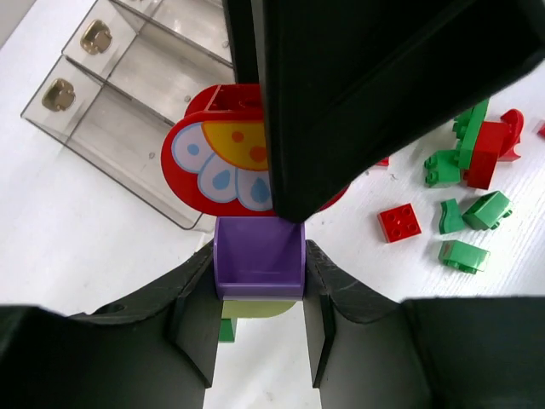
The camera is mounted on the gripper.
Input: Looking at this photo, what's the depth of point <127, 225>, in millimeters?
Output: Approximately 381mm
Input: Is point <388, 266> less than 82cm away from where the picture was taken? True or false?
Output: True
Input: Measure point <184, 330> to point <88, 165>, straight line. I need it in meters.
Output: Approximately 0.384m
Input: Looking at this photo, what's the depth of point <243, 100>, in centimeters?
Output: Approximately 11.0cm
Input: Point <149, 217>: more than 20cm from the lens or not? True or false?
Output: True
